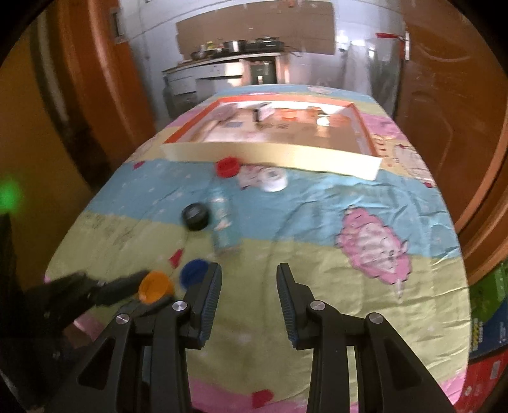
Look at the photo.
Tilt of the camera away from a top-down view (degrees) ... 43 degrees
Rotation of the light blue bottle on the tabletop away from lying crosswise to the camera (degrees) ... 76 degrees
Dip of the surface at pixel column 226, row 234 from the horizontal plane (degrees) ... 4 degrees
